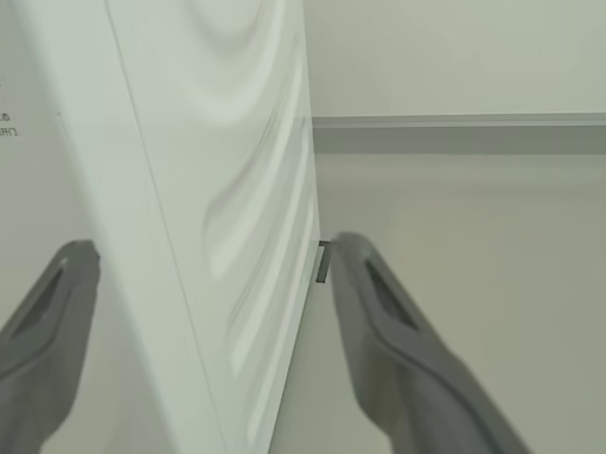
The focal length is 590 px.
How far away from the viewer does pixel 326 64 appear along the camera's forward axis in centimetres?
79.8

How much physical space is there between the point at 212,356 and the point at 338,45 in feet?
1.711

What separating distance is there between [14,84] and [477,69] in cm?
69.4

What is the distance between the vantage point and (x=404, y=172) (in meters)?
0.900

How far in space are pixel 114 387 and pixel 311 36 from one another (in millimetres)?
586

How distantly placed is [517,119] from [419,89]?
13.9 centimetres

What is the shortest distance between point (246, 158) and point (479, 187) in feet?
1.696

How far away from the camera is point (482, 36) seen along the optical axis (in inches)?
29.81

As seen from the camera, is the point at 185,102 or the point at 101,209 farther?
the point at 185,102

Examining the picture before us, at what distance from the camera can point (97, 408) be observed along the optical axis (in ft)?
1.079

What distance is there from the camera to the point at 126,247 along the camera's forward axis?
262 mm

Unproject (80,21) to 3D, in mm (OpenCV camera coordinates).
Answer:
(-85, -79, 208)

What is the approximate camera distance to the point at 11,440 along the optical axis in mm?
69

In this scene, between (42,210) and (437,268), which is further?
(437,268)

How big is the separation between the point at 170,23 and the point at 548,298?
0.568 metres

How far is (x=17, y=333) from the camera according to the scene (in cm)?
8.1

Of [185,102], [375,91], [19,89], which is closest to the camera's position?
[19,89]

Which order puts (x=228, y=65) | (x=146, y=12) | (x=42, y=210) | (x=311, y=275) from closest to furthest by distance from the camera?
1. (x=42, y=210)
2. (x=146, y=12)
3. (x=228, y=65)
4. (x=311, y=275)

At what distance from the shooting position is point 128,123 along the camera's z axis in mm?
253

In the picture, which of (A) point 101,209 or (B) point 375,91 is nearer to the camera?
(A) point 101,209

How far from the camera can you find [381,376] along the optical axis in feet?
0.287

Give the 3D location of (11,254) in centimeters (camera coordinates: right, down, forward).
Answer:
(-13.5, 1.4, 25.6)

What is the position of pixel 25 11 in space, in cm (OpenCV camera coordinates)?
(-9.4, -7.3, 18.1)
